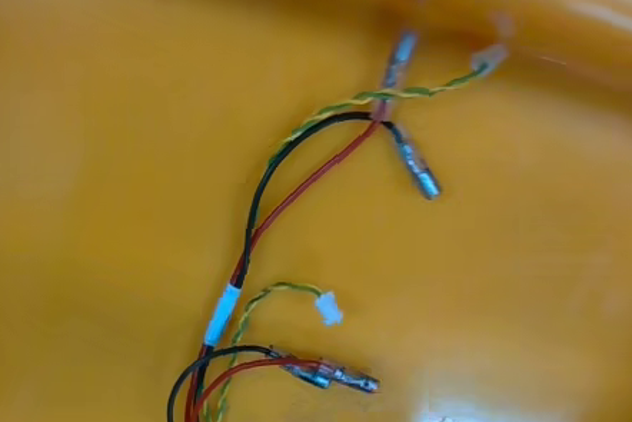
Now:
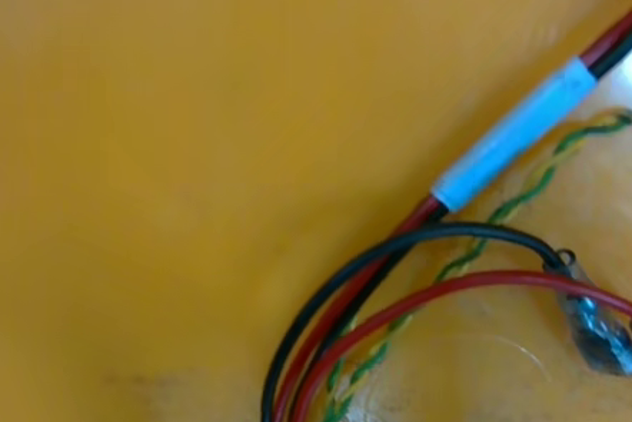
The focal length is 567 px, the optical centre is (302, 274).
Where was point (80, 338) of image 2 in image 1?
out of view
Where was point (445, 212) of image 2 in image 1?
[212, 347]
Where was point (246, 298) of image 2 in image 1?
[157, 397]
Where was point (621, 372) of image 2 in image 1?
[324, 386]
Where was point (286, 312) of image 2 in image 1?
[176, 398]
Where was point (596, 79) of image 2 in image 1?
[237, 288]
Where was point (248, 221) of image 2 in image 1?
[143, 368]
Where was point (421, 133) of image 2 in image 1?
[191, 318]
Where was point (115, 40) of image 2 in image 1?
[66, 322]
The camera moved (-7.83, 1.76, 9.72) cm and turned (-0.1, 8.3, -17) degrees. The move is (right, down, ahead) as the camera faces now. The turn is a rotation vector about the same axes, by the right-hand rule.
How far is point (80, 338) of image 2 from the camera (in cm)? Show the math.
In image 1: out of view, so can't triangulate
Estimated depth ≈ 8.9 cm
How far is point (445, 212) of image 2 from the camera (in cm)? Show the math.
In image 1: (212, 347)
Lens distortion: small
Without the rotation = (212, 347) rotated by (0.1, -8.3, 17) degrees = (108, 306)
Shift in x = 108 - 445 = -337 px
Pixels from centre = 108 - 302 = -194 px
Depth = (focal length × move right - pixels from centre × move ahead) / shift = (567 × (-7.83) - (-194) × 9.72) / (-337) = (-4439.61 - (-1885.68)) / (-337) = -2553.93 / (-337) = 7.6 cm
